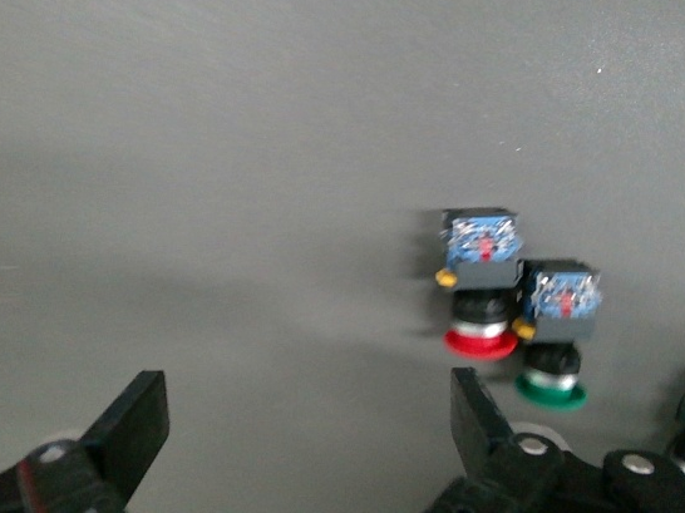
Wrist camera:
**Which way to the red button at pixel (483, 275) from the tool tip, left or right? Tell me briefly.**
Hmm, right.

**Is moving up or moving down in the wrist cam view what aims the gripper at the red button at pixel (483, 275)? Answer in a sentence.**
It's up.

**Is the red button at pixel (483, 275) beyond where the jaws end up after a 200 mm advance along their pointing direction? True or false?**
False

